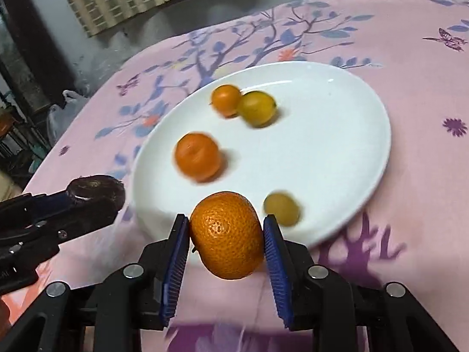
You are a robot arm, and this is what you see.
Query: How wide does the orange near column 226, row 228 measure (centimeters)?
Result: roughly 3.1 centimetres
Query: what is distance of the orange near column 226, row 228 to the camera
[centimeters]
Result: The camera is 11.0 centimetres from the orange near column 226, row 228.
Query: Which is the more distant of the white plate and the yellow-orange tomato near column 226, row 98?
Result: The yellow-orange tomato, it's more distant.
